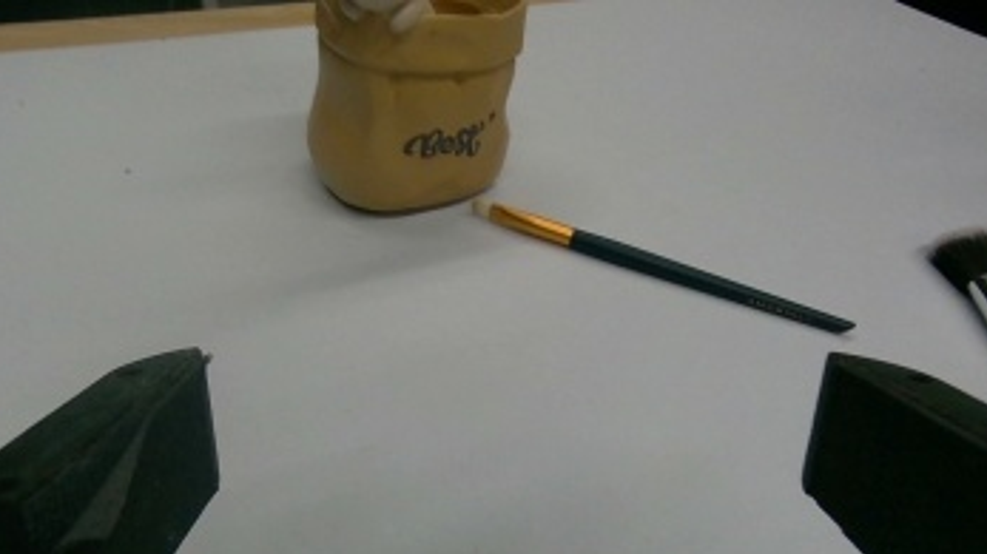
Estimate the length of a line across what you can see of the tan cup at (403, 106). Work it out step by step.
Physical size ≈ 7.5 cm
Edges: (311, 106), (504, 106)
Apparent size = 504 − 311 = 193 px
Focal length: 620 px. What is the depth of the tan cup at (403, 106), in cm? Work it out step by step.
Distance = focal length × physical size ÷ apparent size = 620 × 7.5 ÷ 193 = 24.1 cm
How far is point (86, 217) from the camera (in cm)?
23.3
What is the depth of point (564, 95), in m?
0.35
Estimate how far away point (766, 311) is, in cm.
23.4
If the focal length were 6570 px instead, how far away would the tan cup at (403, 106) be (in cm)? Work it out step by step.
Distance = focal length × physical size ÷ apparent size = 6570 × 7.5 ÷ 193 = 255.3 cm
